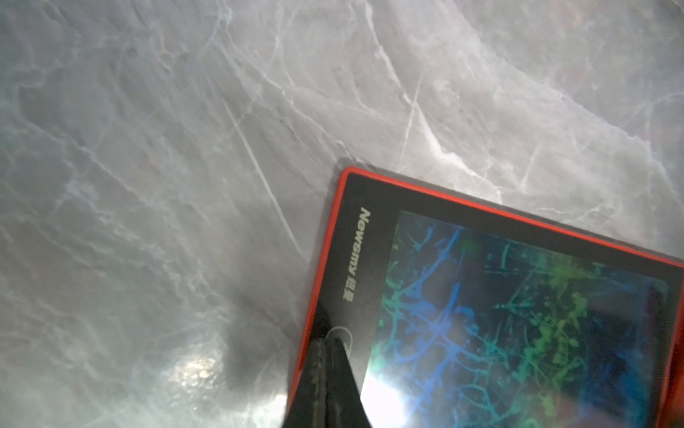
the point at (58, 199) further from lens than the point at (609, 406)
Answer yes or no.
No
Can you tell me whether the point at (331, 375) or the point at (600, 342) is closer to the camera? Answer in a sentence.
Of the point at (331, 375) and the point at (600, 342), the one in front from the camera's view is the point at (331, 375).
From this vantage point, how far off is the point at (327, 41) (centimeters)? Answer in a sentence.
The point at (327, 41) is at a depth of 9.6 cm.
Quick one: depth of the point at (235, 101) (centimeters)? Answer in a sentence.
The camera is separated from the point at (235, 101) by 9.0 cm.
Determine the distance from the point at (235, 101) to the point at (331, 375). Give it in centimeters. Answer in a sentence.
The distance from the point at (235, 101) to the point at (331, 375) is 9.5 cm.
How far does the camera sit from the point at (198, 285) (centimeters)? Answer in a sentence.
From the look of it, the point at (198, 285) is 8.9 cm from the camera.
